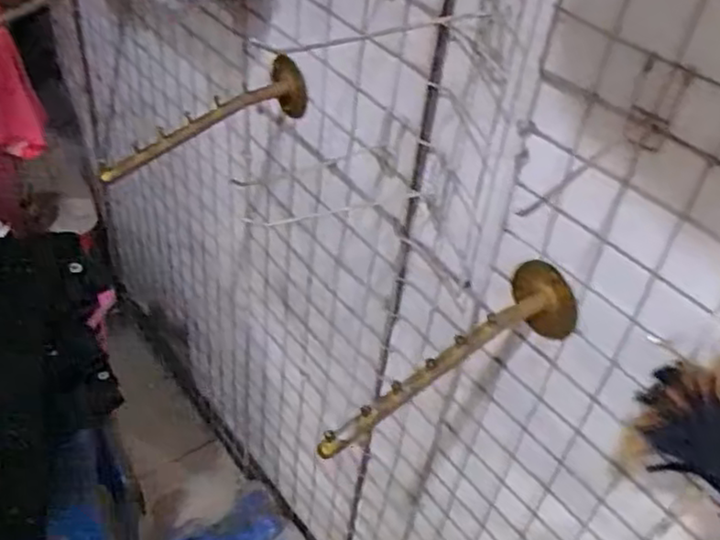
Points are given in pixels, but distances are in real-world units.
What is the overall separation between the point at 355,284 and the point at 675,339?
0.438 metres

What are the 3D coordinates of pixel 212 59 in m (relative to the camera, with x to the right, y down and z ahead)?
(-0.209, -0.298, 0.987)

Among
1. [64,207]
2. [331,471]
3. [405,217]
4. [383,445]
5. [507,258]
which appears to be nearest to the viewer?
[507,258]

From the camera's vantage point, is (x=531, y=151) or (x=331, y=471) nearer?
(x=531, y=151)

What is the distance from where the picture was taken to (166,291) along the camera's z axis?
5.149 feet

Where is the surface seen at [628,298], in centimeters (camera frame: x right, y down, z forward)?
(21.7, 2.3, 56.5)

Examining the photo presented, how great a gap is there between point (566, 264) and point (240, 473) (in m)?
1.167

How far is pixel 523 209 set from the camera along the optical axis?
0.616 m

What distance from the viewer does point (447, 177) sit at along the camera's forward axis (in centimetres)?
67.2

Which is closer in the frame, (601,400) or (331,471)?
(601,400)

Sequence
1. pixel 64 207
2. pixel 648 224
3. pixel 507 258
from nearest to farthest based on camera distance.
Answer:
pixel 648 224 → pixel 507 258 → pixel 64 207

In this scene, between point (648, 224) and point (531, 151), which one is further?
point (531, 151)

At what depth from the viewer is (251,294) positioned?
3.877 ft

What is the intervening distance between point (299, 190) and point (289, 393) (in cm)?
43.9

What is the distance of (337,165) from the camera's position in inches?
32.36

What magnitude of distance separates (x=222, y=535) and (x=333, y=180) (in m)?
0.843

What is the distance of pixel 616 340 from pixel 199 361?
3.564 feet

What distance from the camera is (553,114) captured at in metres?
0.551

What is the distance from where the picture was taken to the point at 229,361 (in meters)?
1.419

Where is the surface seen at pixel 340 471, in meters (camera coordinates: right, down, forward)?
(-0.033, 0.339, 1.177)

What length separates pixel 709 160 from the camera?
1.518 feet

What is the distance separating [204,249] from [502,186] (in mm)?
812

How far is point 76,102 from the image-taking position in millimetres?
1609
